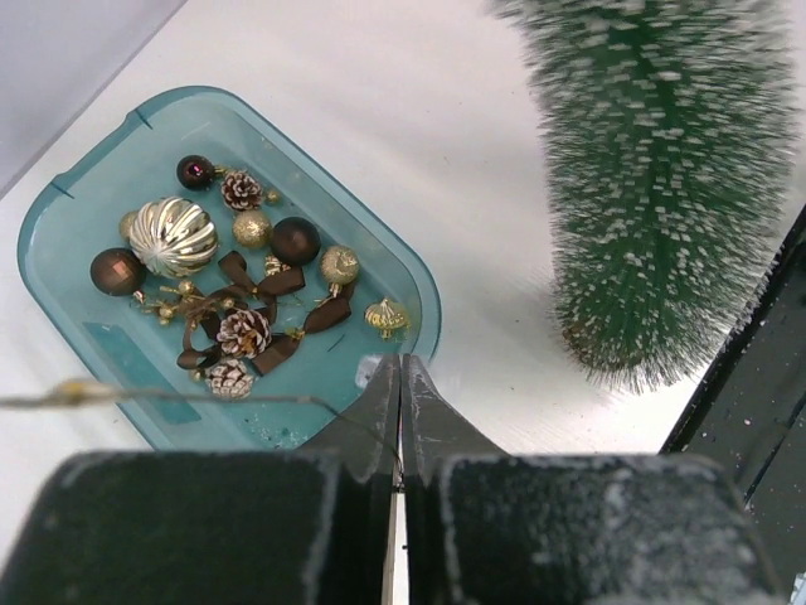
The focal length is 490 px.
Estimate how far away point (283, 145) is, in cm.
43.6
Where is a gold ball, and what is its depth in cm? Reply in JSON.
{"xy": [253, 227], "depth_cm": 47.0}
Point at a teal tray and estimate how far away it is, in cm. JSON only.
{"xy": [130, 352], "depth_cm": 44.0}
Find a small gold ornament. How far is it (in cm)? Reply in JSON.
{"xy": [387, 315], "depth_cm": 43.9}
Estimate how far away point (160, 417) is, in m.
0.392
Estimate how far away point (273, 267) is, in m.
0.481
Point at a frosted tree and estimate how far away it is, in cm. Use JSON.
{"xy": [668, 101], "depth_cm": 18.3}
